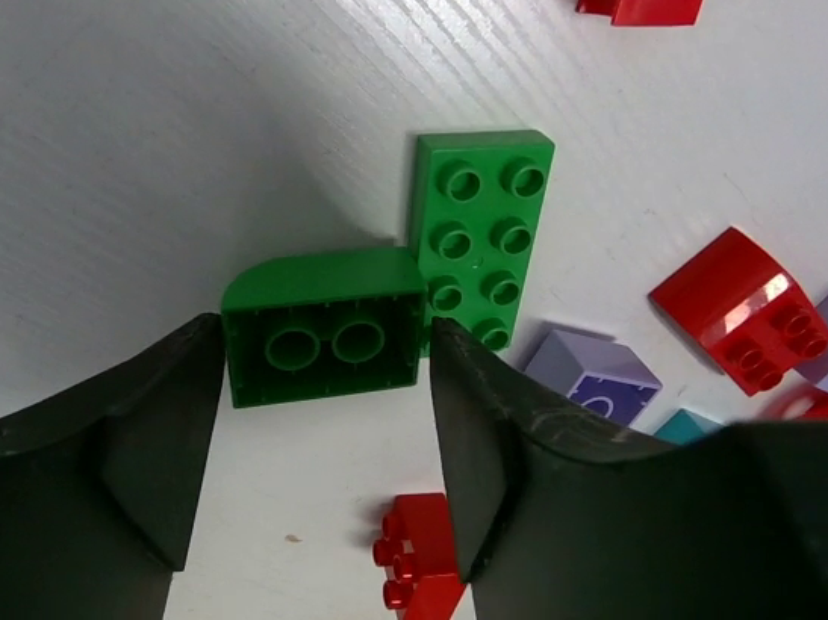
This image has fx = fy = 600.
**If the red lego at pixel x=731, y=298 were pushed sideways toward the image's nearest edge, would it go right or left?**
Right.

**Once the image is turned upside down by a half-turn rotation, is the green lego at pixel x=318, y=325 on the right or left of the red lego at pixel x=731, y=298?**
Right.

